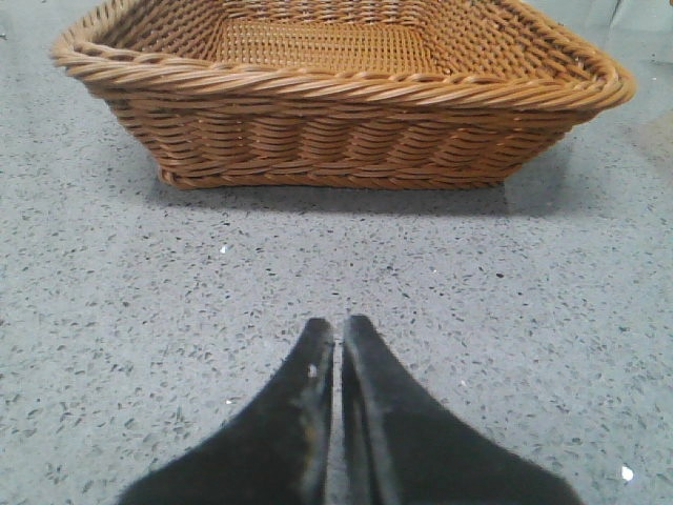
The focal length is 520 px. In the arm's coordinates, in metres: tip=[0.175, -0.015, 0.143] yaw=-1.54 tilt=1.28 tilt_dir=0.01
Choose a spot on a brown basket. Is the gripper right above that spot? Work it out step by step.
Brown basket: pixel (347, 100)
Spot straight below the gripper: (320, 468)
Offset right in the picture ≈ 0.002 m
Offset up in the picture ≈ 0.112 m
Picture right, in the arm's axes = (cos(yaw), sin(yaw)) = (cos(-1.54), sin(-1.54)) = (0.031, -1.000)
Picture up, in the arm's axes = (-sin(yaw), cos(yaw)) = (1.000, 0.031)
Move = offset right * picture right + offset up * picture up = 0.002 * (0.031, -1.000) + 0.112 * (1.000, 0.031) = (0.112, 0.001) m
Goal = tip + move = (0.175, -0.015) + (0.112, 0.001) = (0.287, -0.014) m
Distance to move = sqrt(0.112^2 + 0.001^2) = 0.112 m
Lined up (within 0.02 m)? 0.112 >= 0.02, so no
